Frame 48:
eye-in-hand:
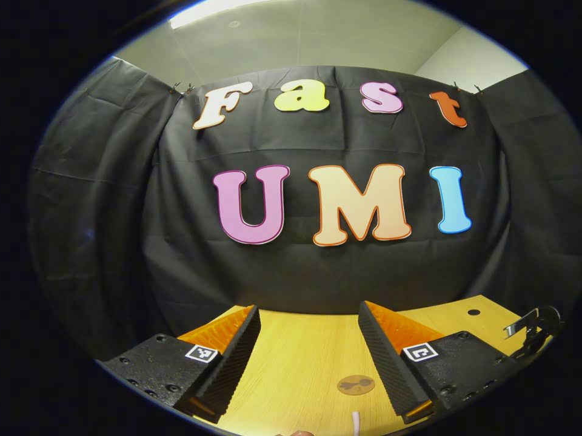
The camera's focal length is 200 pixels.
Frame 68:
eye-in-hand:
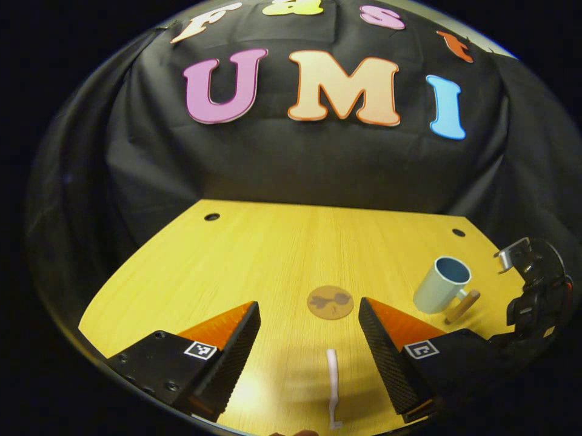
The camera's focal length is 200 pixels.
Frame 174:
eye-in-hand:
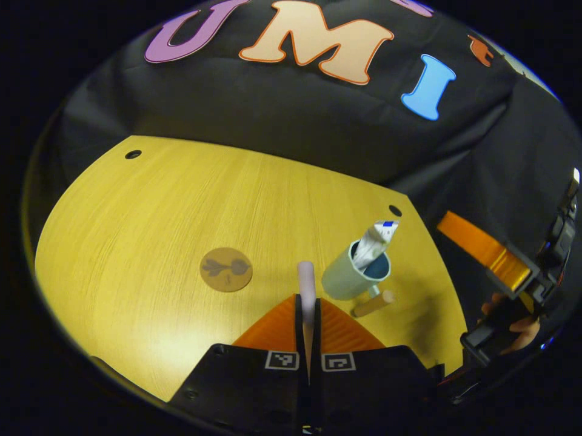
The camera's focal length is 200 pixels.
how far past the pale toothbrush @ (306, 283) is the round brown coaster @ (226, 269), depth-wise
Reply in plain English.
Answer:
The round brown coaster @ (226, 269) is 13 centimeters farther back.
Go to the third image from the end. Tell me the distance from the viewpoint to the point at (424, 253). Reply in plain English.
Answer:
Maybe 56 centimeters.
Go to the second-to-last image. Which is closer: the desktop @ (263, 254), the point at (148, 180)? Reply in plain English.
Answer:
The closer one is the desktop @ (263, 254).
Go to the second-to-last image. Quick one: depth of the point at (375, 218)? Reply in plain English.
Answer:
Estimated at 59 centimeters.
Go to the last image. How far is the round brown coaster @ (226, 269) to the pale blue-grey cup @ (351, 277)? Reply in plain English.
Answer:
roughly 18 centimeters
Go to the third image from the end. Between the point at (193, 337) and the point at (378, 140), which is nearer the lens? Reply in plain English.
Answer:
That's the point at (193, 337).
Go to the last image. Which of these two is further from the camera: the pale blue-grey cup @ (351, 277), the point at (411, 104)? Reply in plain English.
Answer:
The point at (411, 104) lies farther out.
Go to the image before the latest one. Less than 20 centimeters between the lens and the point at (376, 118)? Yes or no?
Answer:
No.
